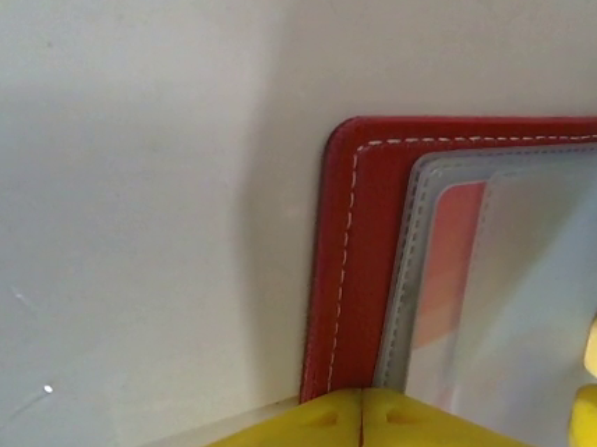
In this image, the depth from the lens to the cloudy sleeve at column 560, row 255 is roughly 99 mm.
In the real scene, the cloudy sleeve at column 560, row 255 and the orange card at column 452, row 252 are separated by 28 mm, point to point.
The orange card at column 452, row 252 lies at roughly 85 mm from the camera.
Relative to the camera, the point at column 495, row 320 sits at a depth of 97 mm.
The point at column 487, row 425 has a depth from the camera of 110 mm.
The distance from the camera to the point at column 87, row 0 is 54 mm.
